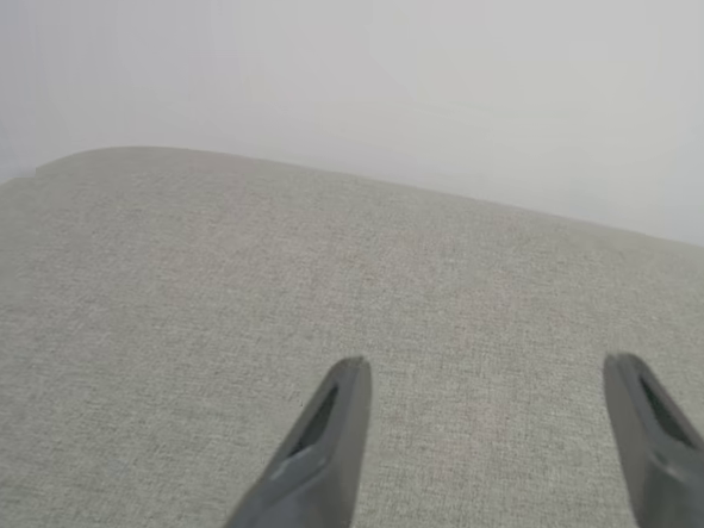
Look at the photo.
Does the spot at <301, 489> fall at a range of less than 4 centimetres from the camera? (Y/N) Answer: N
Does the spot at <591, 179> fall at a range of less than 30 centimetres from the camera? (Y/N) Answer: N
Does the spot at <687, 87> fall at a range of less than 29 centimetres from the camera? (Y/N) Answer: N
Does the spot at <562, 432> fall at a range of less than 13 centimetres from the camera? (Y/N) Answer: N
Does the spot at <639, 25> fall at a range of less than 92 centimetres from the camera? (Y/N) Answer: Y
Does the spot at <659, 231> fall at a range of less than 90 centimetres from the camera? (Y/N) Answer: Y
